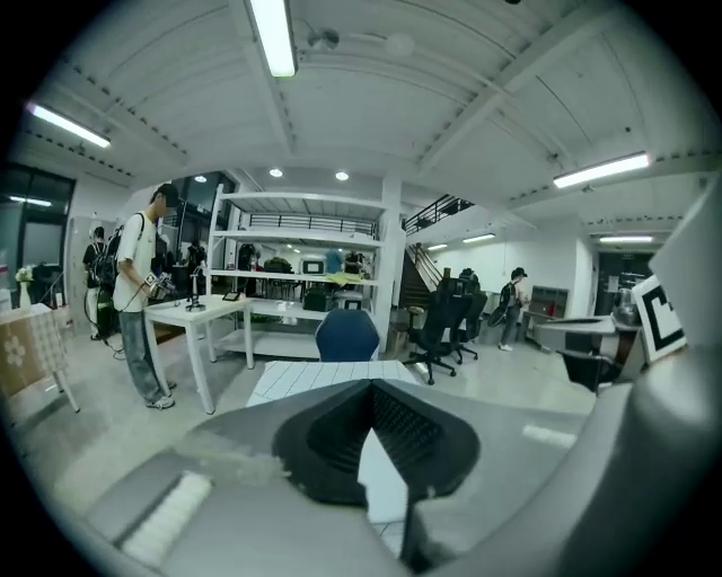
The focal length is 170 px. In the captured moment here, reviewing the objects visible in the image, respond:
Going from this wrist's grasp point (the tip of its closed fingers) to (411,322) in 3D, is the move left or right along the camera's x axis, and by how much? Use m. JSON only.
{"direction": "right", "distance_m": 0.498}

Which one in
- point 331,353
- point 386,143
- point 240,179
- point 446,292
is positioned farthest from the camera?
point 240,179

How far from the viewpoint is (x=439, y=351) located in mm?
1608

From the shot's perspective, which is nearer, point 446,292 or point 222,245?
point 446,292

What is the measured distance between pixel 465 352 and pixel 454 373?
905mm

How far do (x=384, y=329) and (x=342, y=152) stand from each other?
2.520 m

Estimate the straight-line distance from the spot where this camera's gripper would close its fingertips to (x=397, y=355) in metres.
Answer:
2.328

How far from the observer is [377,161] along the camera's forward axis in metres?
2.019

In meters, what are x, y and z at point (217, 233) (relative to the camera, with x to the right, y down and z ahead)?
(-1.573, -0.642, 1.400)

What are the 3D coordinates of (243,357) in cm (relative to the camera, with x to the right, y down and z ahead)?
(-144.0, 74.0, 166.8)

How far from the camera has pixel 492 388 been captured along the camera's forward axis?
4.927ft

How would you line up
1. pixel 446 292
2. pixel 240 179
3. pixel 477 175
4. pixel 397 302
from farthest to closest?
pixel 240 179, pixel 397 302, pixel 477 175, pixel 446 292

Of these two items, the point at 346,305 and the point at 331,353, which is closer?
the point at 331,353

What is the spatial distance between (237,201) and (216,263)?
5.610m

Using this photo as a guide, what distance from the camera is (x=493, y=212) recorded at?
2764 millimetres

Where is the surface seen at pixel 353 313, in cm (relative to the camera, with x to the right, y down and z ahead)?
(-9.3, 14.0, 121.9)

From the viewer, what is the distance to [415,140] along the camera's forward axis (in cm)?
164.3

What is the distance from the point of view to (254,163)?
5.963ft

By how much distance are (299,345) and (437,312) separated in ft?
5.206

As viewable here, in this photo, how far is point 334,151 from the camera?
6.266ft

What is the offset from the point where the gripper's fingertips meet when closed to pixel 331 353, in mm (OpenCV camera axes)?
(-246, 342, 987)

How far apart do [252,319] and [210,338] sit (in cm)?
75.3

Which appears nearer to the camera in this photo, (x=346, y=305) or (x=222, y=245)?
(x=346, y=305)

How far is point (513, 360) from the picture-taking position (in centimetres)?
212.4

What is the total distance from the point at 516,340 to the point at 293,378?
4.371 m

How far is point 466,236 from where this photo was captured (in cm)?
477.0

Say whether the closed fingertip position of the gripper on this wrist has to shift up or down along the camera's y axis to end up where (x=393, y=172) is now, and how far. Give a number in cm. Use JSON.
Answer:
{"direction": "up", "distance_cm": 174.7}
